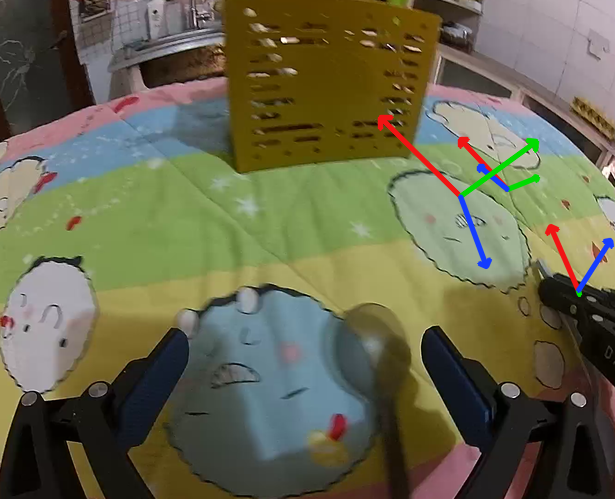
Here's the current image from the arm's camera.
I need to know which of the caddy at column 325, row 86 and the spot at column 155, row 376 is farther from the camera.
the caddy at column 325, row 86
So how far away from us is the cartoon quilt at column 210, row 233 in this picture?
roughly 161 mm
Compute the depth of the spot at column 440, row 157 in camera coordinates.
roughly 233 mm
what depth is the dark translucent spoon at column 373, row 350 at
roughly 121 mm
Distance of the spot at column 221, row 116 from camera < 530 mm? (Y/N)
Y
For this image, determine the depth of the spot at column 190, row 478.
roughly 79 mm
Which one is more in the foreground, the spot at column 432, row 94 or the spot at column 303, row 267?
the spot at column 303, row 267
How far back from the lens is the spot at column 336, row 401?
roughly 107 mm
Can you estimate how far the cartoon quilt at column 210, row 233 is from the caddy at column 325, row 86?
roughly 122 mm
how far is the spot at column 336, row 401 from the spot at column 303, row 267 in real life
roughly 70 mm
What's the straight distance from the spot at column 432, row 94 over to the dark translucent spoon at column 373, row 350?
roughly 367 mm
